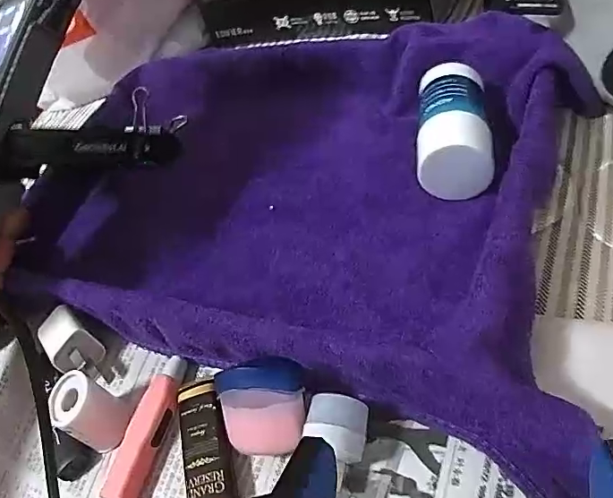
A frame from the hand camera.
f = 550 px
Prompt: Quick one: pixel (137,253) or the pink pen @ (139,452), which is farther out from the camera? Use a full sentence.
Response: Measured from the camera, the farther of the pink pen @ (139,452) and pixel (137,253) is pixel (137,253).

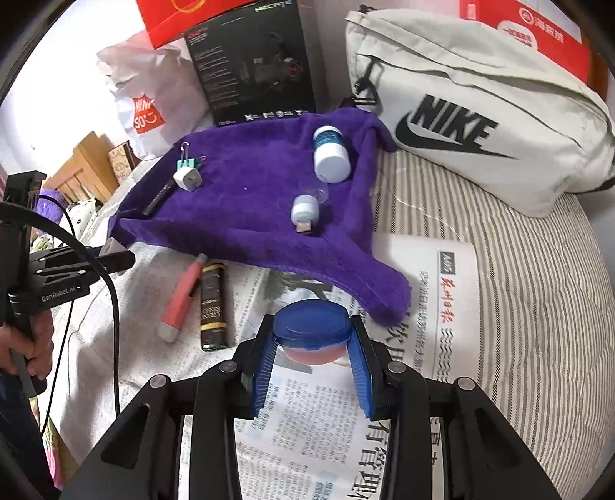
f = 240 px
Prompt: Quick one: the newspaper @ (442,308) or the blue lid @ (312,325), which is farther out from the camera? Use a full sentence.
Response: Measured from the camera, the farther of the blue lid @ (312,325) and the newspaper @ (442,308) is the newspaper.

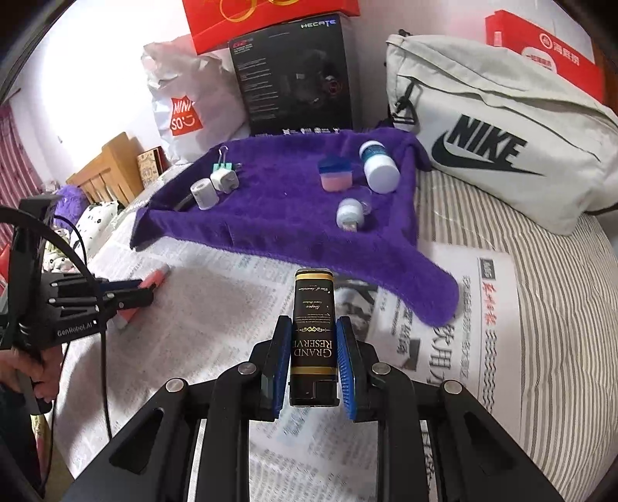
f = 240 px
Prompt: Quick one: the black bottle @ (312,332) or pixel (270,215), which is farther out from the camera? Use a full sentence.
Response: Measured from the camera, the farther of pixel (270,215) and the black bottle @ (312,332) is pixel (270,215).

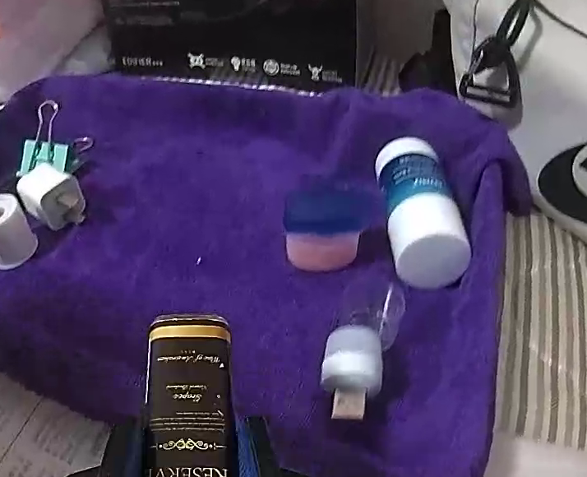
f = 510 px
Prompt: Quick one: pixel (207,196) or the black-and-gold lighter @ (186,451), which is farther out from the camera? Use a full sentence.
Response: Measured from the camera, the farther of the black-and-gold lighter @ (186,451) and pixel (207,196) is pixel (207,196).

